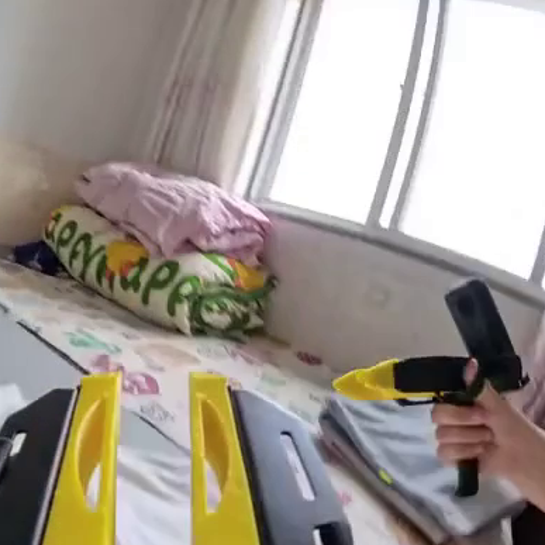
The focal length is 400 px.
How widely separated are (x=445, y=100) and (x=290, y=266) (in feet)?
3.969

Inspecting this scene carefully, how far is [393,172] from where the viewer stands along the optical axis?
6.525 ft

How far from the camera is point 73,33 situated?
1987 millimetres

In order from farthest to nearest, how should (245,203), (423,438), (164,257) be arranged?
(245,203), (164,257), (423,438)

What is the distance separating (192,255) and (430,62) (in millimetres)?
1655

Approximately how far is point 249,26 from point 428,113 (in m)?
1.042

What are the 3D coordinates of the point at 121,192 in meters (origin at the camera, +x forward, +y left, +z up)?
(1.640, 0.630, 0.369)

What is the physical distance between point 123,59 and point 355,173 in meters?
1.589

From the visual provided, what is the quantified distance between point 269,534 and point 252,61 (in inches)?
93.02

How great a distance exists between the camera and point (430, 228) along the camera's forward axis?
191.1 centimetres

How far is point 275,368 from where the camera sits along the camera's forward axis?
4.661 ft

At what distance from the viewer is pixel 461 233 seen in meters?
1.841

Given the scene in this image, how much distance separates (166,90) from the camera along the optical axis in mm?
2292

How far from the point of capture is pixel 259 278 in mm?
1798

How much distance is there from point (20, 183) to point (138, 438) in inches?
76.37

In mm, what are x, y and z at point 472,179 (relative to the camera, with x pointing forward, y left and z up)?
(1843, -969, 472)

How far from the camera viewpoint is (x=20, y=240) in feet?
6.263

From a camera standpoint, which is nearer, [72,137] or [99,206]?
[99,206]

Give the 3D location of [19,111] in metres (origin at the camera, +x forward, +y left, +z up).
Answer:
(1.820, 1.295, 0.966)

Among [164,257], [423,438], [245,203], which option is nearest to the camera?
[423,438]

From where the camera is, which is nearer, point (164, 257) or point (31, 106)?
point (164, 257)

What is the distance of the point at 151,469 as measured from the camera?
1.586 feet
